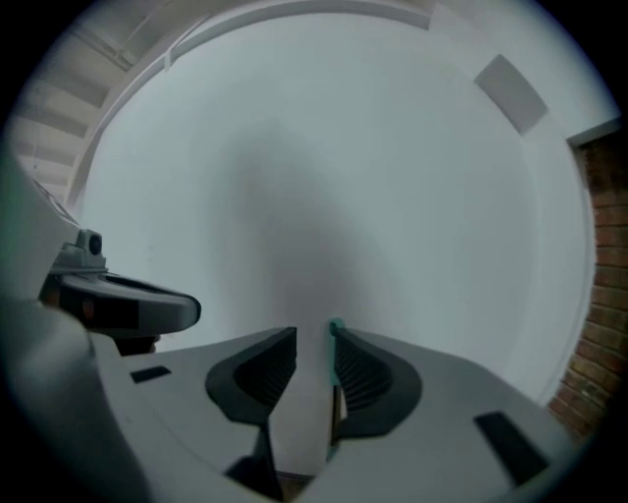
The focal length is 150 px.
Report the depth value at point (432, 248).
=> 186 mm
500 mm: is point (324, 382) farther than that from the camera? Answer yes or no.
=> No
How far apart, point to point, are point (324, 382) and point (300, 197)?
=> 302 mm
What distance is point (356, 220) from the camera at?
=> 195 mm
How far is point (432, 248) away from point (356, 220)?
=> 122 mm
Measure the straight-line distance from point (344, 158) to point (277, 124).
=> 129 mm
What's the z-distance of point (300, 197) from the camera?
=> 200 mm
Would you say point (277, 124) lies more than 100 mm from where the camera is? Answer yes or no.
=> Yes
